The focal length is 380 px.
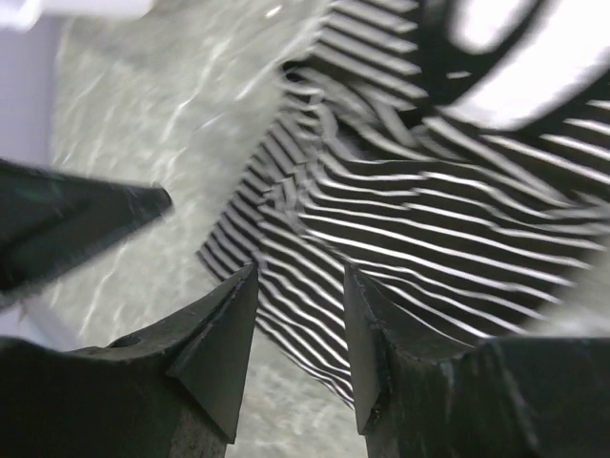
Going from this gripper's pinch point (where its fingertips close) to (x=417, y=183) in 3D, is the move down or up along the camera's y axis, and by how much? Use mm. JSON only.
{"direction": "up", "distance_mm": 44}

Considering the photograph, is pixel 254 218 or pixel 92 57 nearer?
pixel 254 218

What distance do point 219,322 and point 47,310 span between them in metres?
0.600

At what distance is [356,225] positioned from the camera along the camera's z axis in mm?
242

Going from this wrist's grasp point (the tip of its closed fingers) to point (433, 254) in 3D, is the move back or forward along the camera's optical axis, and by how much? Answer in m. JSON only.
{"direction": "forward", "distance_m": 0.069}

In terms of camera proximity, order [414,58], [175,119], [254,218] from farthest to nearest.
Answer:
[175,119]
[254,218]
[414,58]

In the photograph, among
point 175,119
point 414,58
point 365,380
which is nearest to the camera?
point 365,380

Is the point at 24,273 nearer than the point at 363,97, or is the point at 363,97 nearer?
the point at 24,273

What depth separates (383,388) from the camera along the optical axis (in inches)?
2.46

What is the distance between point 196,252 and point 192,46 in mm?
178

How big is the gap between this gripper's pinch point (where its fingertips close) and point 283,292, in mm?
130

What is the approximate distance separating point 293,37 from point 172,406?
0.834ft

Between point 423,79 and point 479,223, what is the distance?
3.44 inches

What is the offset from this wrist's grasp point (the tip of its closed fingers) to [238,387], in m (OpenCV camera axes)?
(-0.017, 0.031, -0.034)

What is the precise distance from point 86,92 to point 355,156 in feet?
1.155

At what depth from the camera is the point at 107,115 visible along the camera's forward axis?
1.314ft

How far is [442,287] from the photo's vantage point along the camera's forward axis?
8.58 inches

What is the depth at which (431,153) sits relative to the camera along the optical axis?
215 millimetres

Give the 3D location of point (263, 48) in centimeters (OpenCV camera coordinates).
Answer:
(-3.6, -13.1, 27.4)

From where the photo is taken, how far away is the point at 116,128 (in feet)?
1.289

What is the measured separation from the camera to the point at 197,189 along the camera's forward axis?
1.091 feet

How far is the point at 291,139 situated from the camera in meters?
0.267

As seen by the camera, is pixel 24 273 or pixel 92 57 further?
pixel 92 57

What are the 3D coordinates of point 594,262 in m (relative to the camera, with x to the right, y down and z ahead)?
(0.136, 0.017, 0.179)

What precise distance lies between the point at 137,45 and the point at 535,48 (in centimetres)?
33.9

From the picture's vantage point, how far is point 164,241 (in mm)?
370

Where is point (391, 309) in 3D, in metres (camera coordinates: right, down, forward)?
(0.020, 0.021, 0.097)
